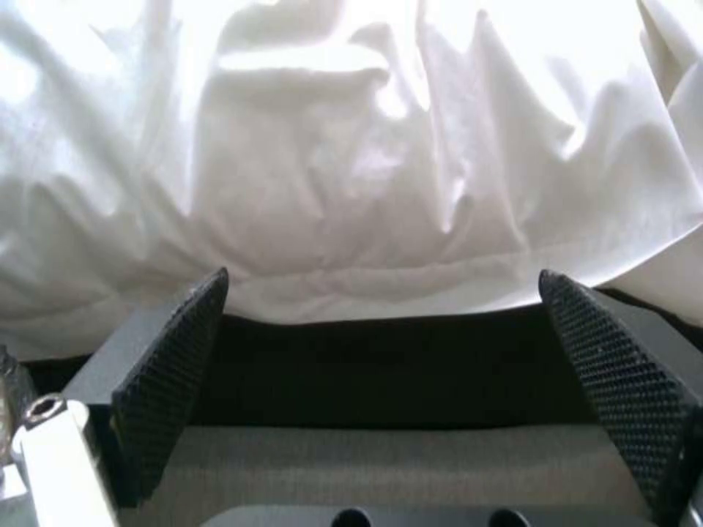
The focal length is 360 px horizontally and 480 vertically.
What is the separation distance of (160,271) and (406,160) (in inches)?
6.46

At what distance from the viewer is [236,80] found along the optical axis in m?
0.20

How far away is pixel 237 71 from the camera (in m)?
0.20

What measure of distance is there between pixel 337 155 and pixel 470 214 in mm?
89

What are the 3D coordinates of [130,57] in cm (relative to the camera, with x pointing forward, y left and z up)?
(19.4, 12.2, 8.5)

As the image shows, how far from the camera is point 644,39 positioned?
8.33 inches

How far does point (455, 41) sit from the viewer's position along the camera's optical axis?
0.685 ft

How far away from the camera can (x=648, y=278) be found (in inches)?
9.60

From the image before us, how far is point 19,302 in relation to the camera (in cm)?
22.1

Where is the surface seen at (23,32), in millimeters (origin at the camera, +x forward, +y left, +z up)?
(190, 176, 92)

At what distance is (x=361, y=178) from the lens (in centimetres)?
21.8

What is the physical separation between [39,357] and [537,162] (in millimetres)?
351

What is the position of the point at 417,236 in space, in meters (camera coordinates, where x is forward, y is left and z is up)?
(0.234, -0.041, 0.013)

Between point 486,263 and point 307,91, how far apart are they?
14.5cm

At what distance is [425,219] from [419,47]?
0.08 m

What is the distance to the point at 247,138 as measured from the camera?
20.5 centimetres

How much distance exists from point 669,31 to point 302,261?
0.24 m

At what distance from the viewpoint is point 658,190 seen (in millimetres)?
217
